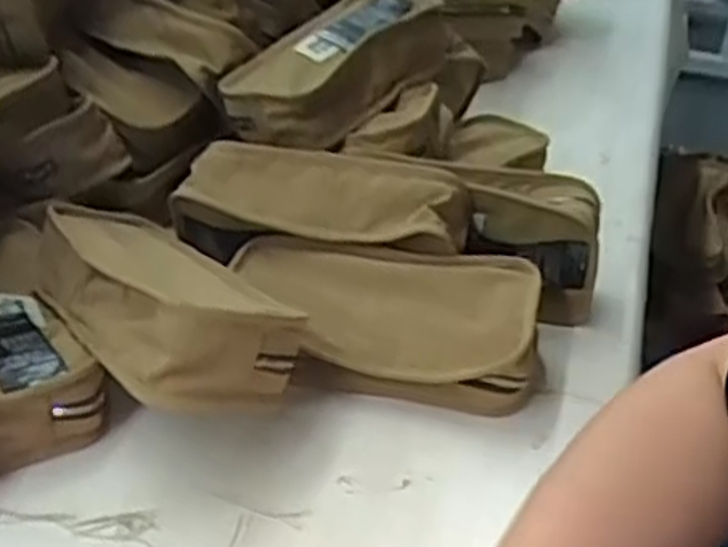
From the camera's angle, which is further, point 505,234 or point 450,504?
point 505,234

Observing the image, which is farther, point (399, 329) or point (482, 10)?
point (482, 10)

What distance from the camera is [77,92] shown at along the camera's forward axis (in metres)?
0.699

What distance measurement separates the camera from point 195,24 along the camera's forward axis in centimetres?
71.2

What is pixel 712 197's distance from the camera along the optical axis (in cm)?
123.1

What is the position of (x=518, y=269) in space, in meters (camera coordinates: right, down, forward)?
(0.091, -0.002, 0.553)

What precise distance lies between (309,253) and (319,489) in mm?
168

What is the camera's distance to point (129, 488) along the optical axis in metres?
0.473

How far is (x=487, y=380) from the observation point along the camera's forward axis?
1.715ft

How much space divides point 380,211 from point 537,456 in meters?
0.174

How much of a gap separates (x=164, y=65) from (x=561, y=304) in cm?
35.5

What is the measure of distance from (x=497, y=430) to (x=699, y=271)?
2.506 feet

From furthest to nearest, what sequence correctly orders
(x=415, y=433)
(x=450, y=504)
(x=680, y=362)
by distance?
(x=415, y=433), (x=450, y=504), (x=680, y=362)

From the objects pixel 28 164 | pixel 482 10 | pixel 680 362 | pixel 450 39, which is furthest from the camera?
pixel 482 10

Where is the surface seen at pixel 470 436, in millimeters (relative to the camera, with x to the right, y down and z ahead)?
(59, 91, 522)

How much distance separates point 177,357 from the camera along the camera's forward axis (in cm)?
44.9

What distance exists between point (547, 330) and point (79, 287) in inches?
11.84

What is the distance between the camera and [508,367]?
20.25 inches

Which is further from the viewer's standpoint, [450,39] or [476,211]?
[450,39]

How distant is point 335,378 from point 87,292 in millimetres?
152

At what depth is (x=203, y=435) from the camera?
507mm

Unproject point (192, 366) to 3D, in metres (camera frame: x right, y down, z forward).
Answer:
(-0.084, 0.045, 0.452)

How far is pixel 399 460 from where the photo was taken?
50.1 centimetres
